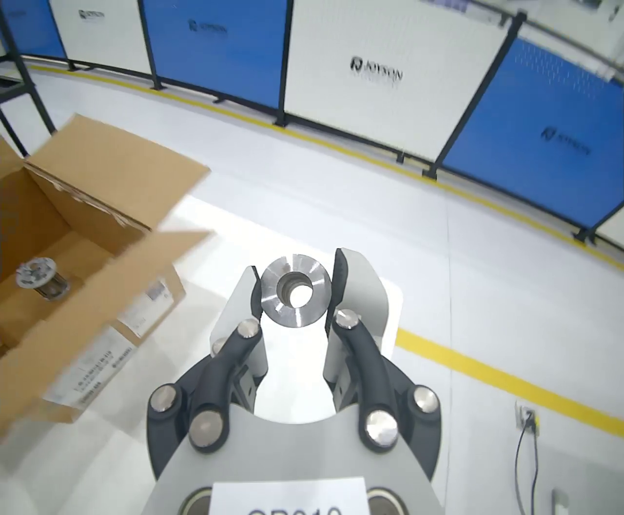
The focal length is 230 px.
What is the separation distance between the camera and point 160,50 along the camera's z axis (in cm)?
219.2

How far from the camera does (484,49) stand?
1414mm

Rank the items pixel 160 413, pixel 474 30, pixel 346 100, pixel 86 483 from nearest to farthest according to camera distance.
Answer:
pixel 160 413
pixel 86 483
pixel 474 30
pixel 346 100

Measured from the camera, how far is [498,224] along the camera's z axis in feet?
5.779

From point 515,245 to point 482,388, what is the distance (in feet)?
3.912

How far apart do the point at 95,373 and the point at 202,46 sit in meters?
2.849

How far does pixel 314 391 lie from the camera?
346mm

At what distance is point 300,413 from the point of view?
32.7 centimetres

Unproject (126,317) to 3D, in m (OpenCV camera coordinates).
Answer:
(-0.233, 0.076, 0.300)

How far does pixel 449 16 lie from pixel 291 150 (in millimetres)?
1406

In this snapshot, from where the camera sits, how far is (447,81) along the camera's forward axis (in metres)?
1.627

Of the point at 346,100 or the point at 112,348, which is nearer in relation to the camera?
the point at 112,348

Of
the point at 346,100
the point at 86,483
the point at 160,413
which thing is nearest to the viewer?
the point at 160,413

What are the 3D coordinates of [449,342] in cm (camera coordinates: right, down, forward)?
(67.6, 40.0, 110.6)

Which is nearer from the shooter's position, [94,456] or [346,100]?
[94,456]

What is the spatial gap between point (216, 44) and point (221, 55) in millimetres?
97

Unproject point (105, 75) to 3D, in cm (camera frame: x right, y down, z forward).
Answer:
(-230.2, -209.9, 243.0)

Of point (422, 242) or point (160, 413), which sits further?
point (422, 242)

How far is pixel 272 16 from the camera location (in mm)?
1717

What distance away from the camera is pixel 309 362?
36.9 cm

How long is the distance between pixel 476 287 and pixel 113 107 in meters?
3.225

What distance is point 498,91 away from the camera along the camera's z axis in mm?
1537

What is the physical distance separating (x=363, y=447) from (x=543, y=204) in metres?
2.824
